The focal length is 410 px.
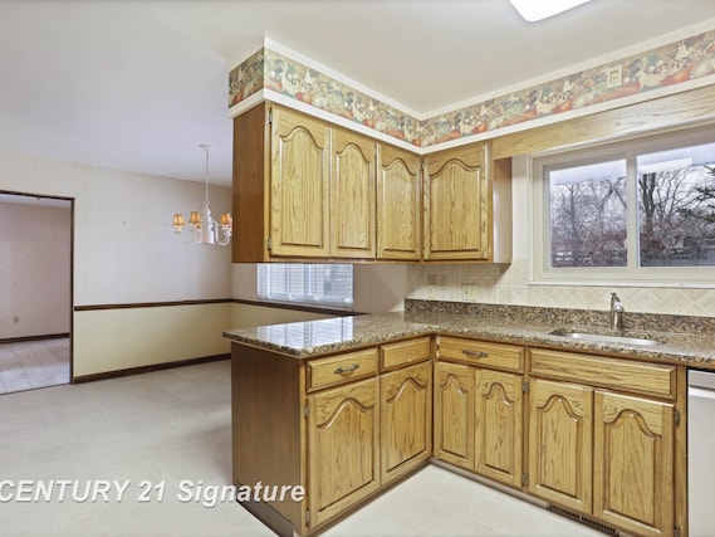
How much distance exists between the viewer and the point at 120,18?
6.33ft

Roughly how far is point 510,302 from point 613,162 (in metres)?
1.09

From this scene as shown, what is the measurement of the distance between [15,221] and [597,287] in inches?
339

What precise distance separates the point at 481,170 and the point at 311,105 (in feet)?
3.93

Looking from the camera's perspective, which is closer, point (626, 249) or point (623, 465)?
point (623, 465)

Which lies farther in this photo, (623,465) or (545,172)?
(545,172)

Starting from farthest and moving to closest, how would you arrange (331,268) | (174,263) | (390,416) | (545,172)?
(174,263)
(331,268)
(545,172)
(390,416)

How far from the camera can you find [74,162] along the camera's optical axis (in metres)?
4.48

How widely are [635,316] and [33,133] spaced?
482cm

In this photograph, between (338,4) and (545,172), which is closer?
(338,4)

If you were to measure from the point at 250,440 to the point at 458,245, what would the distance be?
5.87 feet

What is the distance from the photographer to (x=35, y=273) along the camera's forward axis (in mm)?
7233

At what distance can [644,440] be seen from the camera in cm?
178

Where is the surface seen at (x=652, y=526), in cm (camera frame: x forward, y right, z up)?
(177, 130, -113)

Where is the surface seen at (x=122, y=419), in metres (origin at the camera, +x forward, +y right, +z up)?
(3.43, -1.97, -1.27)

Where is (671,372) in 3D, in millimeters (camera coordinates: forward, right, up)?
(1711, 1338, -444)

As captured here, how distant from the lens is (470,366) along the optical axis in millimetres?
2350

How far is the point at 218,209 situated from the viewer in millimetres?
5781

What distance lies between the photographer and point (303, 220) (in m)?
2.28

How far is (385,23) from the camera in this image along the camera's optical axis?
196 centimetres

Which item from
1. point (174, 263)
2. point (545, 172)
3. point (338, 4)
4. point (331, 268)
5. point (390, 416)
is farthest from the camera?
point (174, 263)

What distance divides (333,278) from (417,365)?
2.01m

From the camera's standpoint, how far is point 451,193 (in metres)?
2.88
